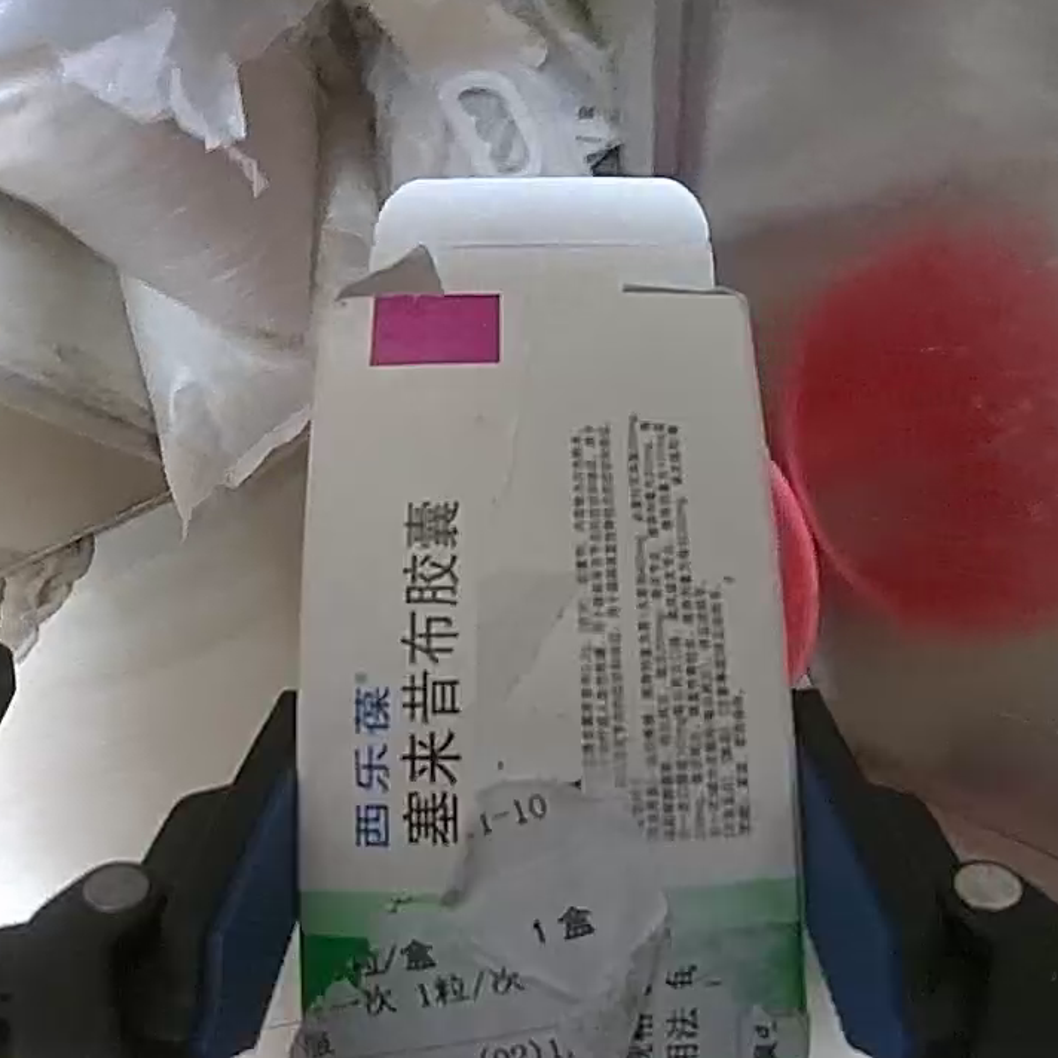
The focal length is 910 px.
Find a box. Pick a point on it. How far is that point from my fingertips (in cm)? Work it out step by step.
Where the fingertips would meet: pixel (545, 716), depth ≈ 12.9 cm
Box: pixel (549, 880), depth ≈ 8.7 cm
Ahead = object depth − fingertip depth = 8.7 − 12.9 = -4.2 cm
Right of the fingertips ≈ 0.0 cm
Down from the fingertips ≈ 0.6 cm
Distance = √(ahead² + right² + down²) = √((-4.2)² + 0.0² + 0.6²) = 4.2 cm
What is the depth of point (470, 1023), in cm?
8.1
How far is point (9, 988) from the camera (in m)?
0.061
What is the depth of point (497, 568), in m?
0.101
